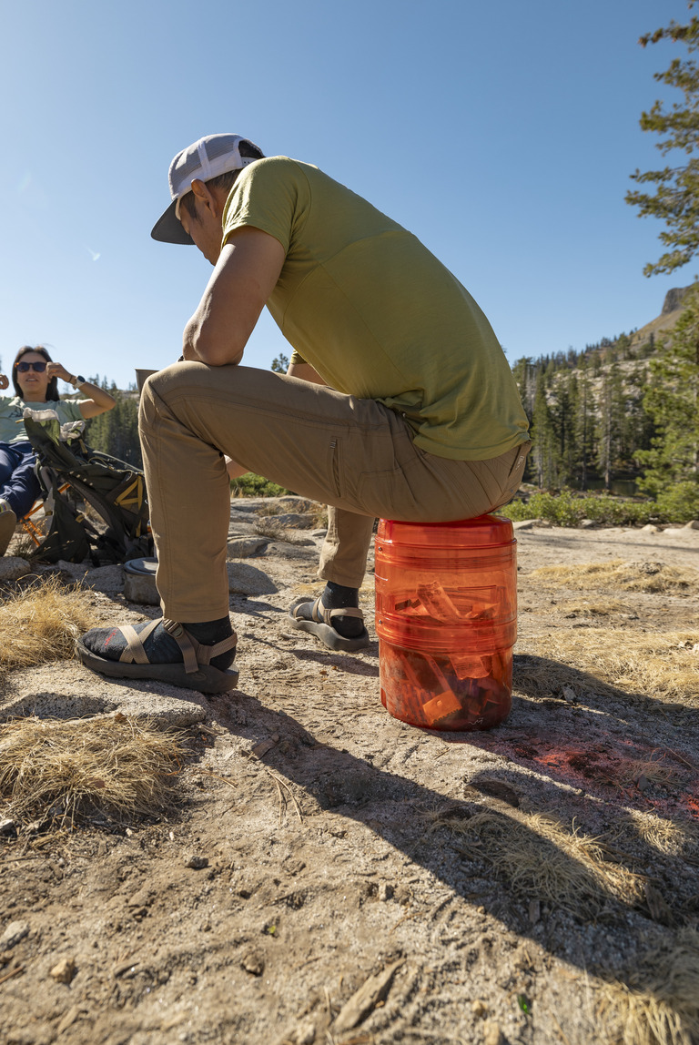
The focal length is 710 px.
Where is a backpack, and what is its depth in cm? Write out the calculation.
Pixel: (89, 490)
Edges: (28, 409), (125, 562)
Span in pixels = sqrt((125 - 28)**2 + (562 - 409)**2) = 181 px
True span ~ 59.5 cm
Depth = focal length * true span / span in pixels = 710 * 59.5 / 181 = 233.4 cm
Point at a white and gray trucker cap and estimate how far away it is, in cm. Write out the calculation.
Pixel: (202, 168)
Edges: (153, 238), (232, 134)
Span in pixels = sqrt((232 - 153)**2 + (238 - 134)**2) = 131 px
True span ~ 22.5 cm
Depth = focal length * true span / span in pixels = 710 * 22.5 / 131 = 121.9 cm
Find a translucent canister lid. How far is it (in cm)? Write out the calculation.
Pixel: (449, 533)
Edges: (376, 534), (512, 532)
Span in pixels = sqrt((512 - 376)**2 + (534 - 532)**2) = 136 px
True span ~ 22.0 cm
Depth = focal length * true span / span in pixels = 710 * 22.0 / 136 = 114.9 cm
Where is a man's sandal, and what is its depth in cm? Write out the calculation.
Pixel: (167, 672)
Edges: (77, 651), (237, 672)
Span in pixels = sqrt((237 - 77)**2 + (672 - 651)**2) = 161 px
True span ~ 27.2 cm
Depth = focal length * true span / span in pixels = 710 * 27.2 / 161 = 120.0 cm
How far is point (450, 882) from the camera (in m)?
0.807
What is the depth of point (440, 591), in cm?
115.9
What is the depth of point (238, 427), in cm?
110.4
